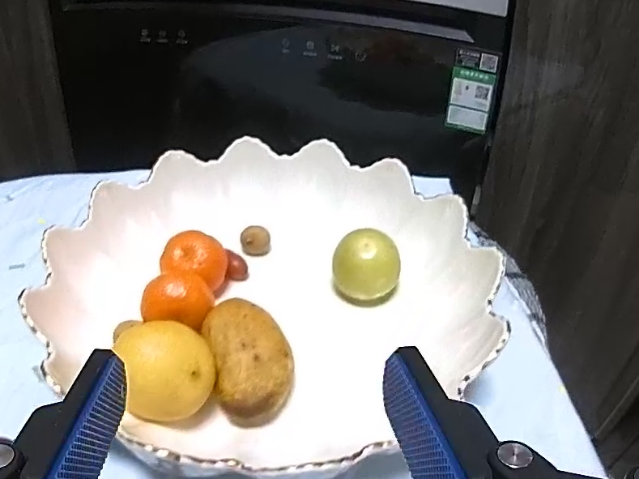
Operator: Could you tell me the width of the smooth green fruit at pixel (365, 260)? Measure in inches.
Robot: 1.8 in
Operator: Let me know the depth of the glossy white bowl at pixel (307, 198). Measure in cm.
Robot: 39.4 cm
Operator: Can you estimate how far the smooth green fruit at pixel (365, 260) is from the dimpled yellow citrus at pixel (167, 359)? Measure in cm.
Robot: 14.8 cm
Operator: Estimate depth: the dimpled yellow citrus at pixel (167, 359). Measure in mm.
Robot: 234 mm
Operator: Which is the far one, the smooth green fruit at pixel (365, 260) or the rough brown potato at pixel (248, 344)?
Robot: the smooth green fruit
